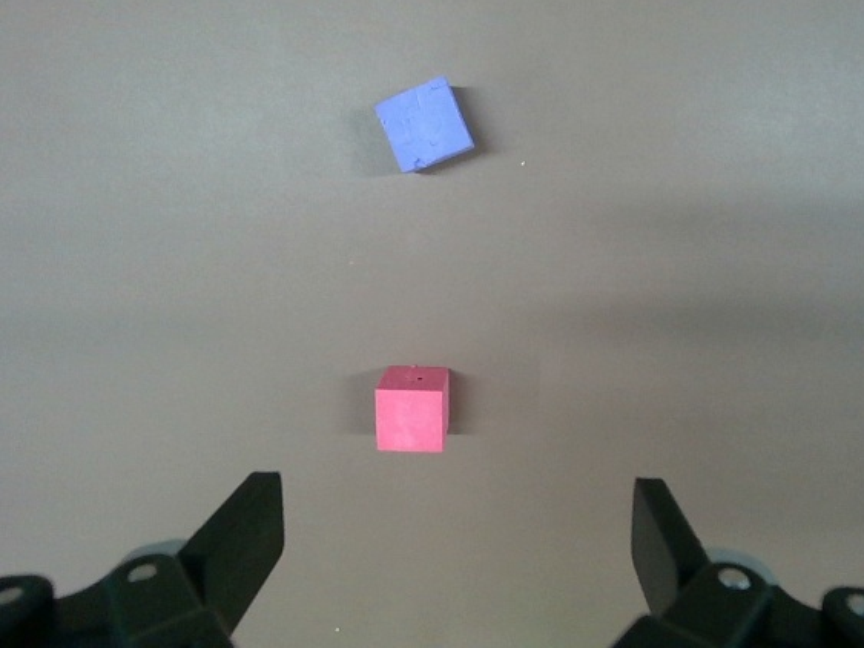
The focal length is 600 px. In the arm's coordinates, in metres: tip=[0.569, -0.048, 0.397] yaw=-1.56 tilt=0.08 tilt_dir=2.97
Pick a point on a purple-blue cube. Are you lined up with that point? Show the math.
Purple-blue cube: pixel (425, 123)
Where the gripper would land: (490, 283)
Gap right in the image ≈ -0.048 m
Gap up in the image ≈ 0.141 m
Image right, in the arm's axes = (cos(yaw), sin(yaw)) = (cos(-1.56), sin(-1.56)) = (0.011, -1.000)
Image up, in the arm's axes = (-sin(yaw), cos(yaw)) = (1.000, 0.011)
Move = gap right * image right + gap up * image up = -0.048 * (0.011, -1.000) + 0.141 * (1.000, 0.011) = (0.140, 0.050) m
Goal = tip + move = (0.569, -0.048) + (0.140, 0.050) = (0.709, 0.002) m
Distance to move = sqrt(0.140^2 + 0.050^2) = 0.149 m
Lined up (within 0.02 m)? 0.149 >= 0.02, so no
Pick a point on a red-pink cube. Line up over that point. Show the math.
Red-pink cube: pixel (412, 409)
Where the gripper would land: (490, 283)
Gap right in the image ≈ -0.070 m
Gap up in the image ≈ -0.101 m
Image right, in the arm's axes = (cos(yaw), sin(yaw)) = (cos(-1.56), sin(-1.56)) = (0.011, -1.000)
Image up, in the arm's axes = (-sin(yaw), cos(yaw)) = (1.000, 0.011)
Move = gap right * image right + gap up * image up = -0.070 * (0.011, -1.000) + (-0.101) * (1.000, 0.011) = (-0.102, 0.069) m
Goal = tip + move = (0.569, -0.048) + (-0.102, 0.069) = (0.467, 0.021) m
Distance to move = sqrt((-0.102)^2 + 0.069^2) = 0.123 m
Lined up to begin with (within 0.02 m)? 0.123 >= 0.02, so no
